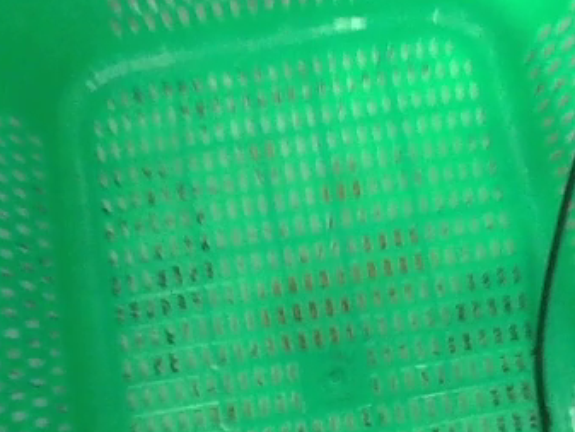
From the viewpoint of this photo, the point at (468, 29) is 29.2 centimeters away.
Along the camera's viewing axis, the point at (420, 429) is 26.1 centimeters out.
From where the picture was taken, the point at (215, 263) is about 28.0 centimeters away.
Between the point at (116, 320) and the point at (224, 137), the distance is 8.9 centimeters.
